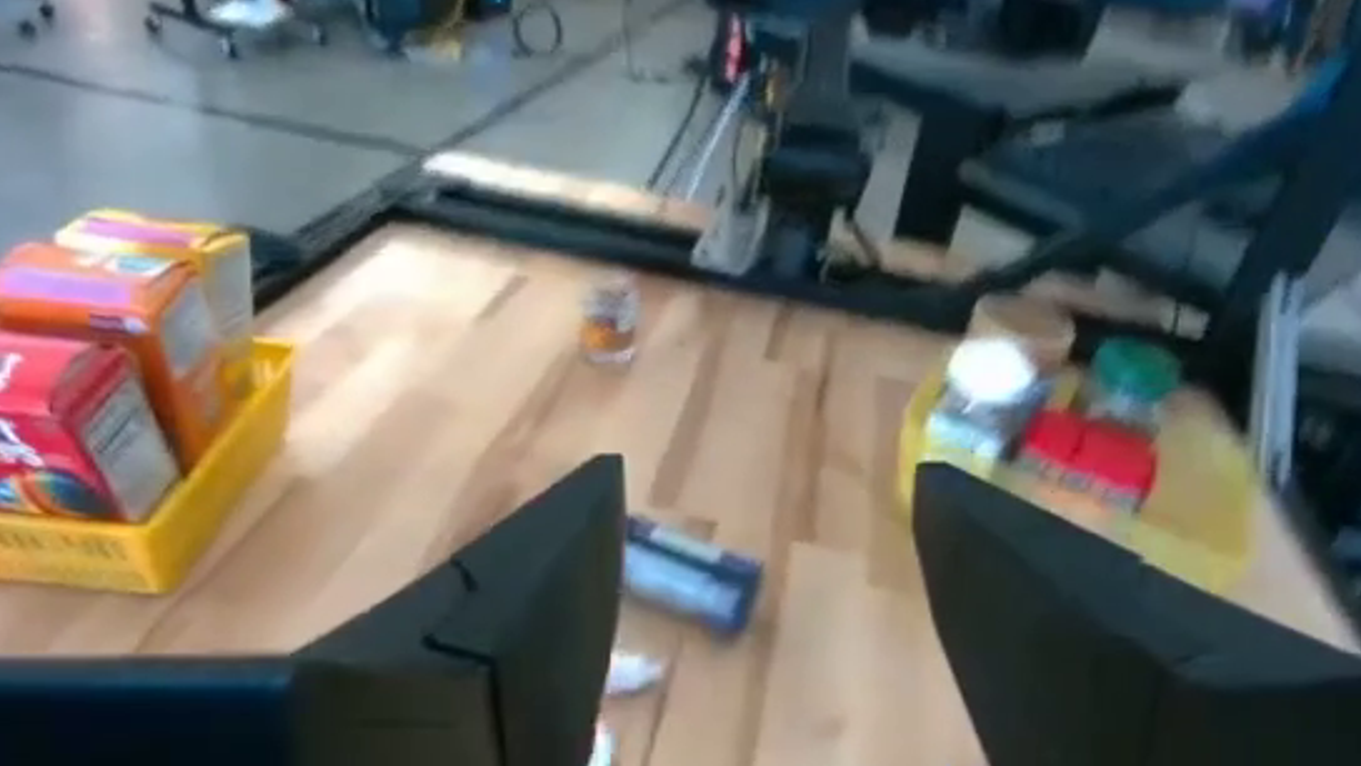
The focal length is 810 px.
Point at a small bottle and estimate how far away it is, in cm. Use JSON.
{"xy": [616, 296], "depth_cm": 57.5}
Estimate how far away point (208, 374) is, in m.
0.385
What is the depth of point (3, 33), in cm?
357.1
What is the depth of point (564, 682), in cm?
7.7
